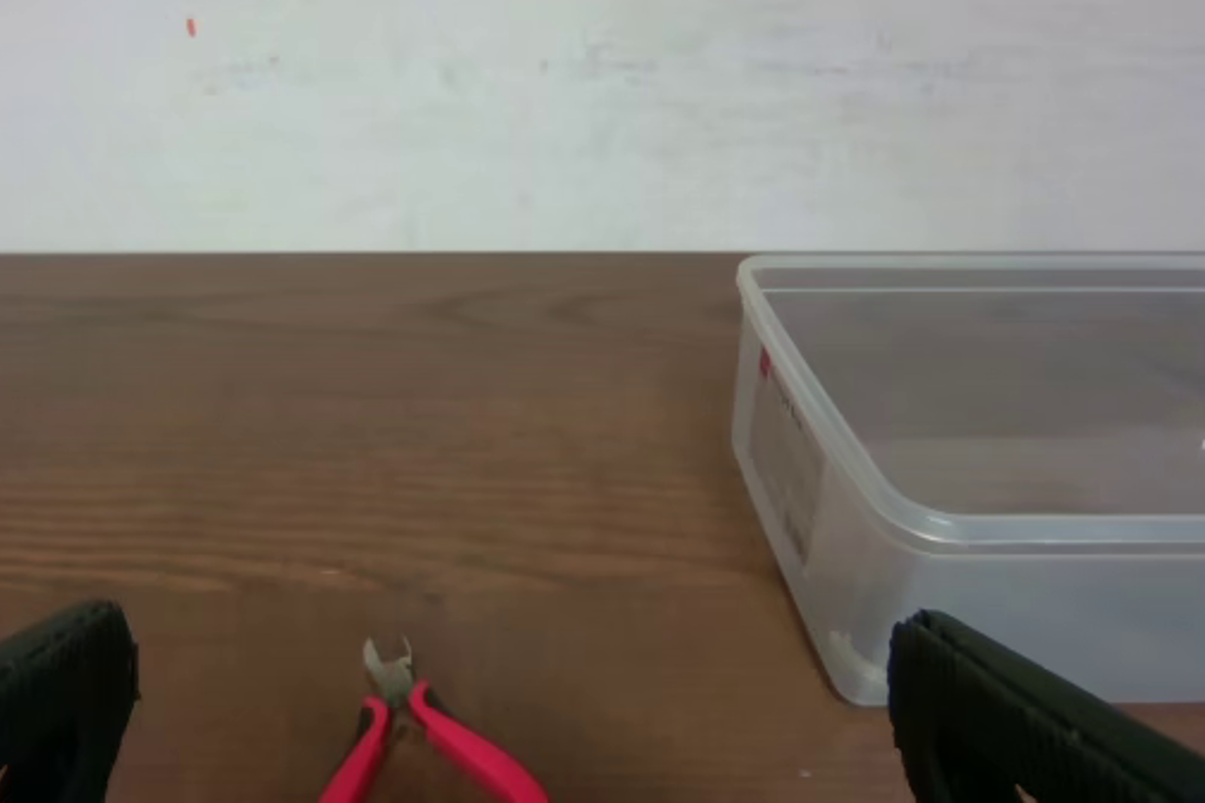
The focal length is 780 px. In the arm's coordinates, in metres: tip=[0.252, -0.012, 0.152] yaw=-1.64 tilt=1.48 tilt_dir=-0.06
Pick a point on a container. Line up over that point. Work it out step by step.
Container: at (1005, 407)
Going straight down, the gripper lands: below the picture
Gap right in the picture ≈ 0.257 m
Gap up in the picture ≈ 0.272 m
Picture right, in the arm's axes = (cos(yaw), sin(yaw)) = (cos(-1.64), sin(-1.64)) = (-0.069, -0.998)
Picture up, in the arm's axes = (-sin(yaw), cos(yaw)) = (0.998, -0.069)
Move = gap right * picture right + gap up * picture up = 0.257 * (-0.069, -0.998) + 0.272 * (0.998, -0.069) = (0.254, -0.275) m
New position = tip + move = (0.252, -0.012) + (0.254, -0.275) = (0.506, -0.287) m
Distance to move = sqrt(0.254^2 + (-0.275)^2) = 0.374 m
Lined up before moving (within 0.02 m)? 0.374 >= 0.02, so no
